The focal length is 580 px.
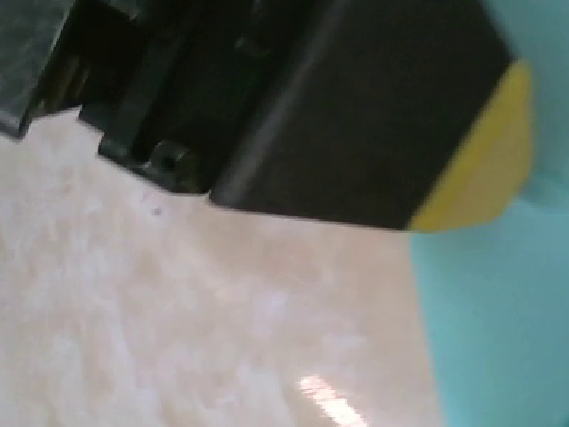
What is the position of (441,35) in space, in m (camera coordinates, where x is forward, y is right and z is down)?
(0.090, 0.024, -0.027)

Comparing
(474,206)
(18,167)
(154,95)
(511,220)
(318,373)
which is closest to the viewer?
(154,95)

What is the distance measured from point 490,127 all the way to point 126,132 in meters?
0.062

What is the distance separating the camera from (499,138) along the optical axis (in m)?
0.105

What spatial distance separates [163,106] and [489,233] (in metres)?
0.092

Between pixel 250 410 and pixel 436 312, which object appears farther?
pixel 250 410

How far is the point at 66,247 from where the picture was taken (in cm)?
26.2

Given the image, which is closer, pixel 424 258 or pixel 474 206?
pixel 474 206

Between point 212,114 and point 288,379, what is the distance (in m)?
0.108

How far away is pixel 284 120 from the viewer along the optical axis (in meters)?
0.088

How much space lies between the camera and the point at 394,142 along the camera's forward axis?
0.096 meters

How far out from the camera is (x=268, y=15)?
0.085 metres

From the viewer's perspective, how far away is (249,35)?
0.086m

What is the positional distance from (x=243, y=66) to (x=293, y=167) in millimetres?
17

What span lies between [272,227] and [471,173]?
9.3cm

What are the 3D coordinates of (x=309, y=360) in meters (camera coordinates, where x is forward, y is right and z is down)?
(0.172, 0.008, 0.045)

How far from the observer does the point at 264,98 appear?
9.0 cm

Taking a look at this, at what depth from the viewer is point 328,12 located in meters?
0.084

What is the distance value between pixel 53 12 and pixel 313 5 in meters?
0.035

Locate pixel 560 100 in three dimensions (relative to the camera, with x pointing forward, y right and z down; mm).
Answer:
(139, 68, -28)

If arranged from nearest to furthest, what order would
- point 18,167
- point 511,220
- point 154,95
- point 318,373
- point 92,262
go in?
point 154,95
point 511,220
point 318,373
point 92,262
point 18,167

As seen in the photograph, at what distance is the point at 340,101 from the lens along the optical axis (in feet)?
0.294

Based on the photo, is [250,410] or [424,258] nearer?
[424,258]
